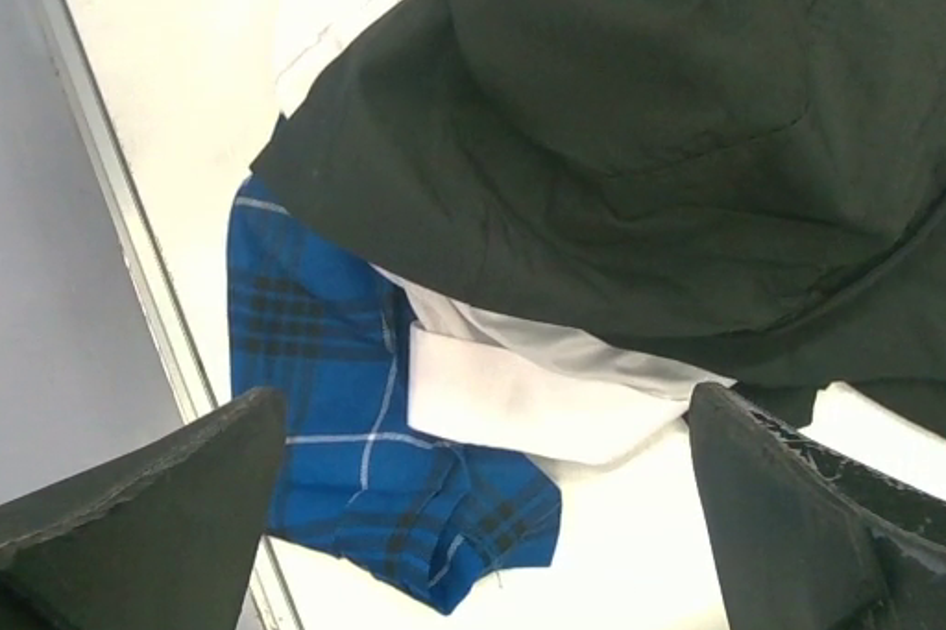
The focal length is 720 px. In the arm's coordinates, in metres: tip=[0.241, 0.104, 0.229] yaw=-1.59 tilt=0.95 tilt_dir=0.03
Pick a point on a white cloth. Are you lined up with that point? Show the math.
White cloth: pixel (516, 390)
Where the gripper would land if it went straight down: (524, 387)
Offset right in the picture ≈ -0.003 m
Offset up in the picture ≈ -0.002 m
Picture right, in the arm's axes = (cos(yaw), sin(yaw)) = (cos(-1.59), sin(-1.59)) = (-0.019, -1.000)
Picture up, in the arm's axes = (-sin(yaw), cos(yaw)) = (1.000, -0.019)
Move = offset right · picture right + offset up · picture up = -0.003 · (-0.019, -1.000) + (-0.002) · (1.000, -0.019) = (-0.002, 0.003) m
New position = tip + move = (0.241, 0.104) + (-0.002, 0.003) = (0.239, 0.107) m
Length of the move = √((-0.002)² + 0.003²) = 0.004 m
Lined up (within 0.02 m)? 0.004 < 0.02, so yes
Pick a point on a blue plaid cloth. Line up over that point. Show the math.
Blue plaid cloth: pixel (340, 390)
Where the gripper would land if it went straight down: (524, 387)
Offset right in the picture ≈ -0.093 m
Offset up in the picture ≈ -0.004 m
Picture right, in the arm's axes = (cos(yaw), sin(yaw)) = (cos(-1.59), sin(-1.59)) = (-0.019, -1.000)
Picture up, in the arm's axes = (-sin(yaw), cos(yaw)) = (1.000, -0.019)
Move = offset right · picture right + offset up · picture up = -0.093 · (-0.019, -1.000) + (-0.004) · (1.000, -0.019) = (-0.002, 0.093) m
New position = tip + move = (0.241, 0.104) + (-0.002, 0.093) = (0.239, 0.197) m
Length of the move = √((-0.002)² + 0.093²) = 0.093 m
Lined up already (within 0.02 m)? 0.093 ≥ 0.02, so no
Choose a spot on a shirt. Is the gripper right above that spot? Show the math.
Shirt: pixel (666, 58)
Where the gripper would land if it went straight down: (524, 387)
Offset right in the picture ≈ 0.045 m
Offset up in the picture ≈ 0.094 m
Picture right, in the arm's axes = (cos(yaw), sin(yaw)) = (cos(-1.59), sin(-1.59)) = (-0.019, -1.000)
Picture up, in the arm's axes = (-sin(yaw), cos(yaw)) = (1.000, -0.019)
Move = offset right · picture right + offset up · picture up = 0.045 · (-0.019, -1.000) + 0.094 · (1.000, -0.019) = (0.093, -0.047) m
New position = tip + move = (0.241, 0.104) + (0.093, -0.047) = (0.334, 0.057) m
Length of the move = √(0.093² + (-0.047)²) = 0.104 m
Lined up (within 0.02 m)? 0.104 ≥ 0.02, so no
